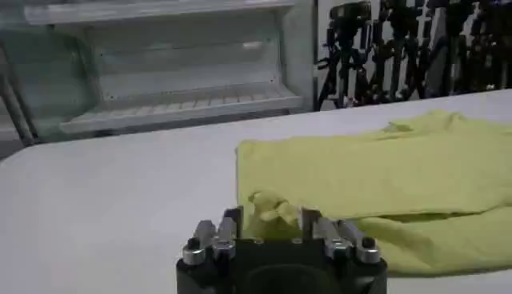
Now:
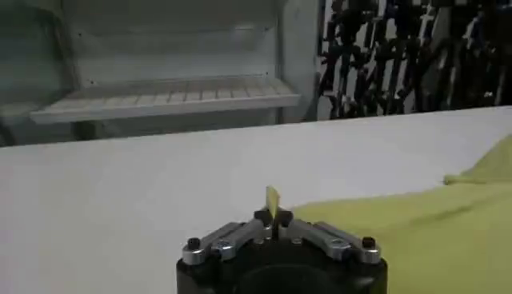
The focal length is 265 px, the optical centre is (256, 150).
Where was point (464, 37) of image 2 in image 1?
[461, 33]
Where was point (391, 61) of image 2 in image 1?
[390, 61]
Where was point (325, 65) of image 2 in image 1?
[325, 69]
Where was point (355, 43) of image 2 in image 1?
[353, 46]
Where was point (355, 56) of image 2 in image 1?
[354, 58]
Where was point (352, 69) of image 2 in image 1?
[351, 70]
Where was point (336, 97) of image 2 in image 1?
[338, 98]
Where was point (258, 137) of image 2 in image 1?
[257, 127]
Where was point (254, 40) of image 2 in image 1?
[259, 50]
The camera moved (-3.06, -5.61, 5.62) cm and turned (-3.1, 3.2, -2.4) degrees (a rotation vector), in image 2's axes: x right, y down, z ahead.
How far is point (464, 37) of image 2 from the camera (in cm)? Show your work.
In image 1: (461, 33)
Lens distortion: small
Corrected for the turn = (461, 33) rotated by (3.1, -3.2, 2.4) degrees = (448, 29)
Disparity in x = 448 - 464 = -16 px
Pixels from centre = 448 - 256 = 192 px
Depth = (focal length * move right - pixels from centre * move ahead) / disparity = (265 * (-3.06) - 192 * 5.62) / (-16) = (-810.9 - 1079.04) / (-16) = -1889.94 / (-16) = 118.1 cm
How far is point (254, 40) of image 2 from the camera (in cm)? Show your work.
In image 1: (259, 50)
Lens distortion: small
Corrected for the turn = (259, 50) rotated by (3.1, -3.2, 2.4) degrees = (249, 33)
Disparity in y = 33 - 40 = -7 px, too small to triangulate
Depth by eye: about 122.9 cm
